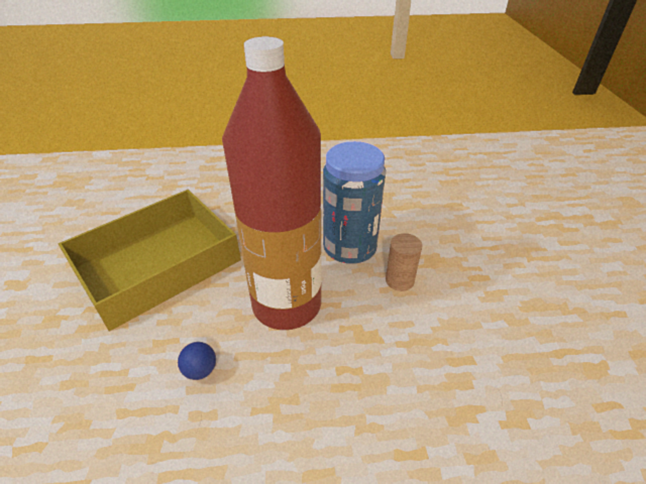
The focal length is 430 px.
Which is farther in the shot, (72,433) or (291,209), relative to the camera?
(72,433)

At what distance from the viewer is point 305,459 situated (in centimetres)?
40.3

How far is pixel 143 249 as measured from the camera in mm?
608

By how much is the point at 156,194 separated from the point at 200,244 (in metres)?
0.159

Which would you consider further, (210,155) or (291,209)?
(210,155)

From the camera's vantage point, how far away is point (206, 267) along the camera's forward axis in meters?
0.559

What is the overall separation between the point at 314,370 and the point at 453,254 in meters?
0.265

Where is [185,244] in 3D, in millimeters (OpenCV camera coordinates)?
(-197, 4, 615)

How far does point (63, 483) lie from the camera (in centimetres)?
38.8

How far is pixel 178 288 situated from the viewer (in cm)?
54.6

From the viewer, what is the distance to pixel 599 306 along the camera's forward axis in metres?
0.537

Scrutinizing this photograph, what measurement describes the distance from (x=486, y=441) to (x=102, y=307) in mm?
428

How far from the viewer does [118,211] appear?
676 mm

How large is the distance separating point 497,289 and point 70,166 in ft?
2.420

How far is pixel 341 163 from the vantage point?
499 mm

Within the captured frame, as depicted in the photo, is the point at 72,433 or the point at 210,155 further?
the point at 210,155

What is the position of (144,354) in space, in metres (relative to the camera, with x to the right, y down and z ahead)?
(-0.201, 0.127, 0.486)
